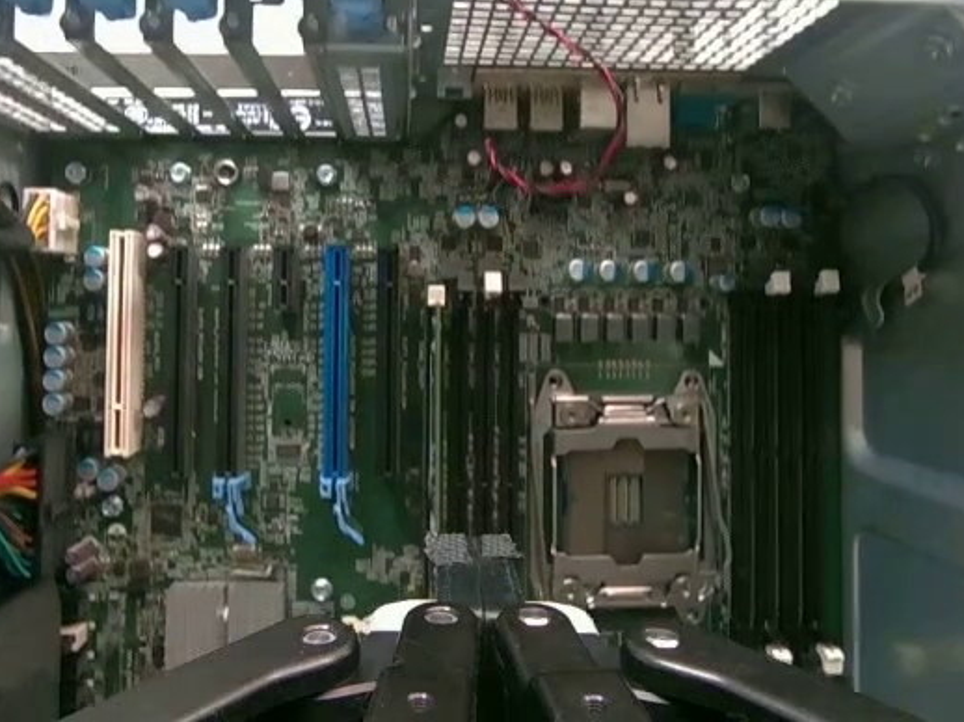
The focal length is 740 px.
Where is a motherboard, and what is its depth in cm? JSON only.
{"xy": [414, 363], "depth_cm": 29.8}
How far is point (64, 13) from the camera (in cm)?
18.8
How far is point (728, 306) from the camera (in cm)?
30.3
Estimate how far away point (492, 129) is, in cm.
28.9
